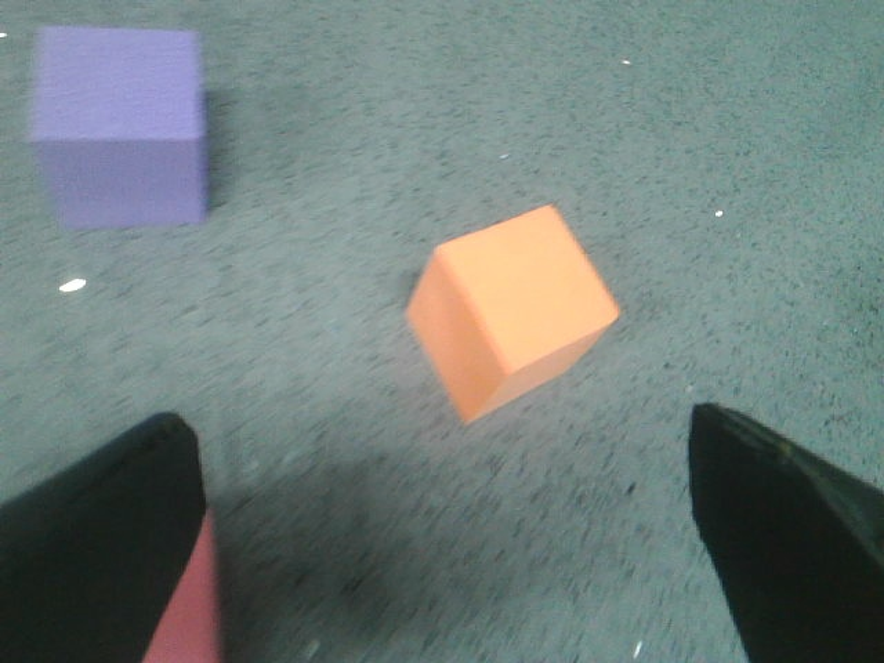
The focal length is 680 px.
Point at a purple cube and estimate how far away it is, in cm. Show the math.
Pixel: (118, 120)
Endpoints: (118, 29), (118, 225)
Apparent span = 225 - 29 = 196 px
Real span: about 8.2 cm
Depth = focal length * real span / apparent span = 680 * 8.2 / 196 = 28.4 cm
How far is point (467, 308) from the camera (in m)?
0.265
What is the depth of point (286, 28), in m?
0.392
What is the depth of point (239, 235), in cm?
32.0
